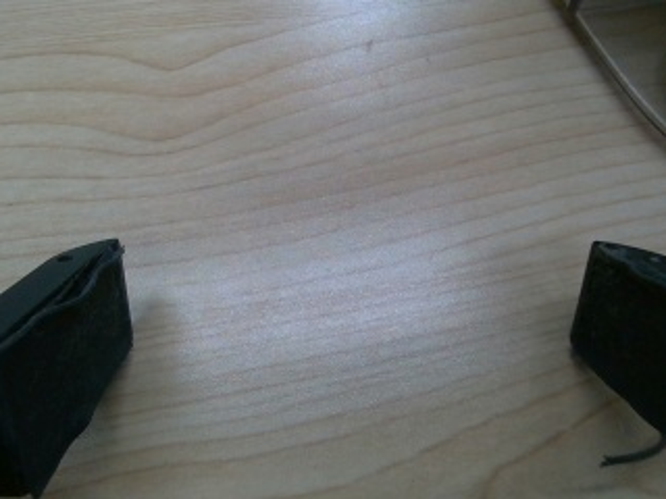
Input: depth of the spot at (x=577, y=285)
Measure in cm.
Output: Estimated at 14.5 cm.
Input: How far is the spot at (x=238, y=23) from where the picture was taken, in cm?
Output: I'd estimate 18.5 cm.
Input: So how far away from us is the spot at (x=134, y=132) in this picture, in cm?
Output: Roughly 16.0 cm from the viewpoint.
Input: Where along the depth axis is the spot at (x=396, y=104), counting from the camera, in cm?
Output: Estimated at 17.1 cm.
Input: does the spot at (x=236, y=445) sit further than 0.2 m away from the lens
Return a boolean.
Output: False
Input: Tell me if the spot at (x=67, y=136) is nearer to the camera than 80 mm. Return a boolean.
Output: False
